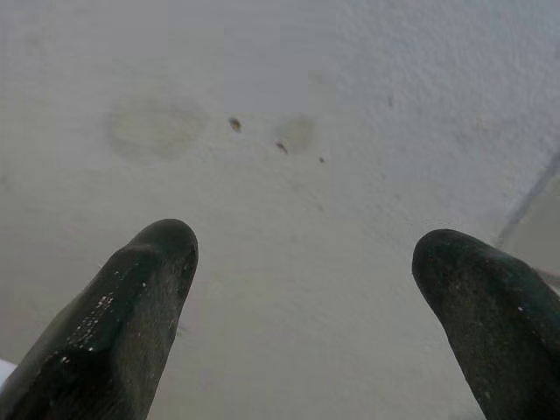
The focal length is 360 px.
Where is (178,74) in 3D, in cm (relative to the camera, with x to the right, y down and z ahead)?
(-7.3, -9.1, 23.8)

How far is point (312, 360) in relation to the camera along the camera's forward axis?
0.293 meters

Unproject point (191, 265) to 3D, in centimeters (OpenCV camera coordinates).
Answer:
(-2.6, 1.5, 9.8)

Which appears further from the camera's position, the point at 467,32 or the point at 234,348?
the point at 234,348

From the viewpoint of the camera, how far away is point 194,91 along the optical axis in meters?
0.239

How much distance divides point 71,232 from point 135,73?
156mm

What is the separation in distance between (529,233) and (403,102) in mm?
112

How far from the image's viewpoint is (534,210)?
214 mm

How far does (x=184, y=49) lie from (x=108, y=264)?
19.9 centimetres

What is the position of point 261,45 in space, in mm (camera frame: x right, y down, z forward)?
(-15, -102, 219)

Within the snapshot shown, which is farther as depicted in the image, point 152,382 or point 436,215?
point 436,215

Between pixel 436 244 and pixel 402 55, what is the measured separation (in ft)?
0.492

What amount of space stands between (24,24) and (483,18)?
30.0 cm

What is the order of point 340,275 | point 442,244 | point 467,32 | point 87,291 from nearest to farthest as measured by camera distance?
point 87,291 → point 442,244 → point 467,32 → point 340,275

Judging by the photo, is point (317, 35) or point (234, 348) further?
point (234, 348)

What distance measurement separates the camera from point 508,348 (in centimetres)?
6.5

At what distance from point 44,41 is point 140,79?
3.09 inches

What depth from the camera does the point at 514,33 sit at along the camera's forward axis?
0.617 feet

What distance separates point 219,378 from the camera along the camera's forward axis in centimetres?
32.4

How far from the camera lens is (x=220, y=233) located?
27.2 centimetres

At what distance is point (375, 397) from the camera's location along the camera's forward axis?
0.290 metres

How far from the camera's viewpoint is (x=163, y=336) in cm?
7.8

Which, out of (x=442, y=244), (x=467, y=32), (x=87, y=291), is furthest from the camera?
(x=467, y=32)
